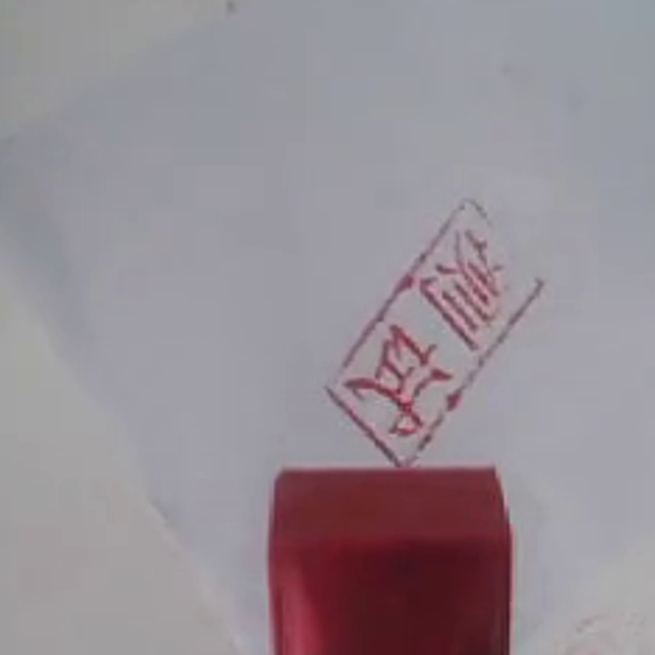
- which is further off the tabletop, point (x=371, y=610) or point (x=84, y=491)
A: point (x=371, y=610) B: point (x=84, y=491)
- A
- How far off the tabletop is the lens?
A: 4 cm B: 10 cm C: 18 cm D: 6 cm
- C
